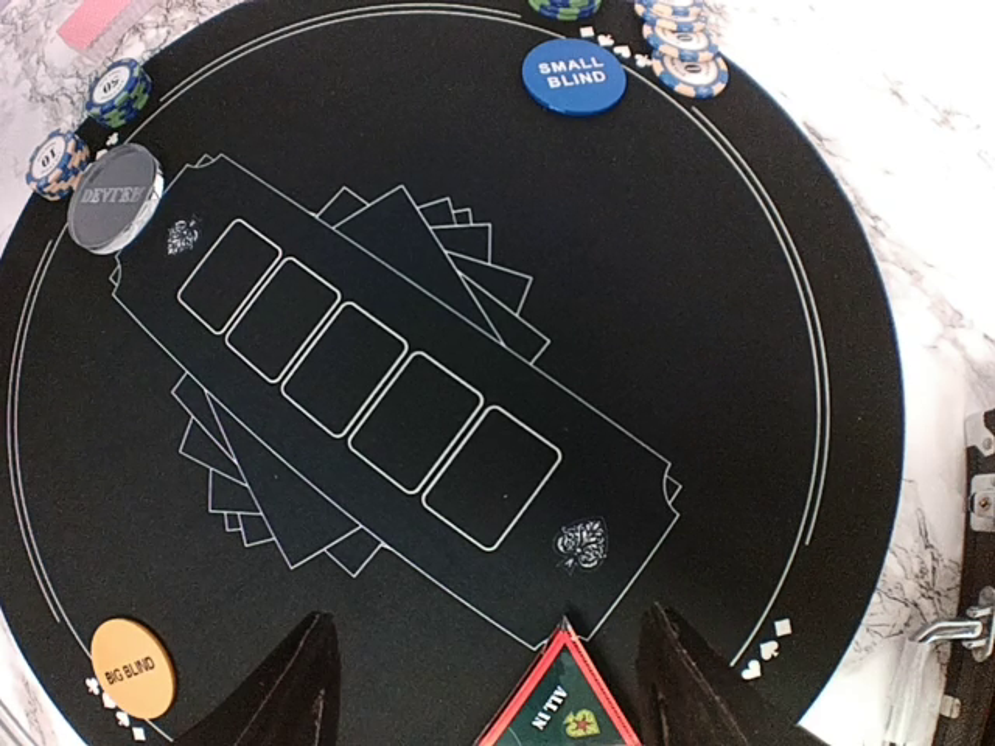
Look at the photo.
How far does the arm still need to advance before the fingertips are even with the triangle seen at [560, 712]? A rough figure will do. About 4 cm.
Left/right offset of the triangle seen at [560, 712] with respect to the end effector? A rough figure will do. 3 cm to the right.
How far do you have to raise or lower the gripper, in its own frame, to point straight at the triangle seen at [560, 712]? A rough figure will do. 10 cm down.
